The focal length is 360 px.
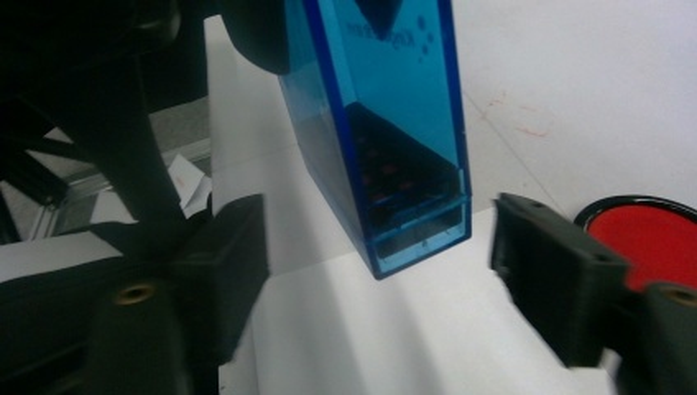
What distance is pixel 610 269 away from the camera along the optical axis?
65mm

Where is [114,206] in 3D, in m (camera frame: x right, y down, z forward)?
(-0.662, 0.028, 1.007)

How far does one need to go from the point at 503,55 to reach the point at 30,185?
1417 millimetres

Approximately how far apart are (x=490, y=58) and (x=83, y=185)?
1.411 meters

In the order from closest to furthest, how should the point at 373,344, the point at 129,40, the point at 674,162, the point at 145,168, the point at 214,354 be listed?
1. the point at 214,354
2. the point at 373,344
3. the point at 674,162
4. the point at 129,40
5. the point at 145,168

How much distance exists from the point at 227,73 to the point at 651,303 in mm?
348

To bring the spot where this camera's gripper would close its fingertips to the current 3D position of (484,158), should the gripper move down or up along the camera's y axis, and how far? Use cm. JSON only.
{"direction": "up", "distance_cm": 3.1}

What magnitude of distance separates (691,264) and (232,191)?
250 millimetres

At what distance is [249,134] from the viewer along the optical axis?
0.916 feet

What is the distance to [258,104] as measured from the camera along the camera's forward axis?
0.299 metres

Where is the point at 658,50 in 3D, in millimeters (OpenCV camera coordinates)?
(228, -108, 261)

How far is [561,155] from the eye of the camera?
219 millimetres

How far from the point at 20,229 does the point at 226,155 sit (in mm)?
1254

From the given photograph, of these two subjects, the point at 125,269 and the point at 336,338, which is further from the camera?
the point at 125,269

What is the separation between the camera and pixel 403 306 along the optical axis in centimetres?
17.9

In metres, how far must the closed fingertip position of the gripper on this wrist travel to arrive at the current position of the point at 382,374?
0.090

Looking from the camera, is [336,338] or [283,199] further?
[283,199]

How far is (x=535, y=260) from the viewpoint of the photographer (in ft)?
0.262

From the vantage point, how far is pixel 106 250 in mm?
286

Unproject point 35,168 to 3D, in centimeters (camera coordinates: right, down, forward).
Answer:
(-99.4, -8.9, 112.8)

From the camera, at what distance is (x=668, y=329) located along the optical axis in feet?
0.180

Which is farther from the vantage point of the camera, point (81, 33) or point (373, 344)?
point (81, 33)

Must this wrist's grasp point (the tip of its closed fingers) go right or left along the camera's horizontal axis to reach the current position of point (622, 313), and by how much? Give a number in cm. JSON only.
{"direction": "right", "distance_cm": 4.1}

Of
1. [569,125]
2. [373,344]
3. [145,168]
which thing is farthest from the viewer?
[145,168]

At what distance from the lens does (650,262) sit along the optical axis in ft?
0.527

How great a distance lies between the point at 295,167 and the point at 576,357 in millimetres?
204

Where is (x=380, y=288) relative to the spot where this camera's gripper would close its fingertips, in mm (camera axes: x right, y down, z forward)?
(8, 42, 75)
